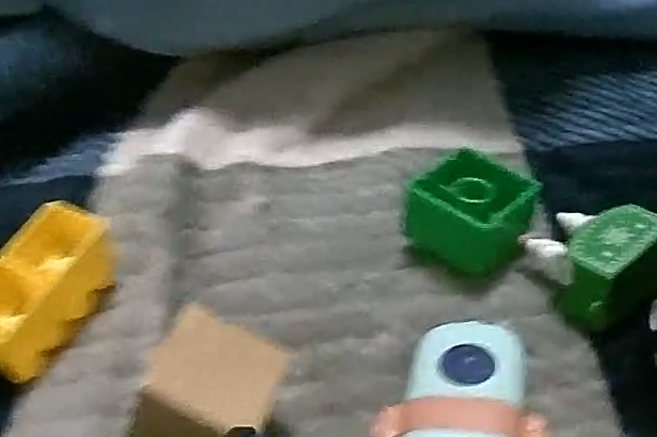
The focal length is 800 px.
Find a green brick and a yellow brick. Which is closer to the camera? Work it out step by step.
Green brick: at (470, 208), depth ≈ 24.0 cm
Yellow brick: at (32, 289), depth ≈ 20.2 cm
Comparison: 20.2 < 24.0
Answer: yellow brick
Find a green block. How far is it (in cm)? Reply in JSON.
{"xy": [612, 265], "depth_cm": 21.6}
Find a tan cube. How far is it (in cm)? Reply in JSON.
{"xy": [208, 395], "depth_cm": 17.4}
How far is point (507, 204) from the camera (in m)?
0.25
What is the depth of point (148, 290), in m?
0.23
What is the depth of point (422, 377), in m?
0.20
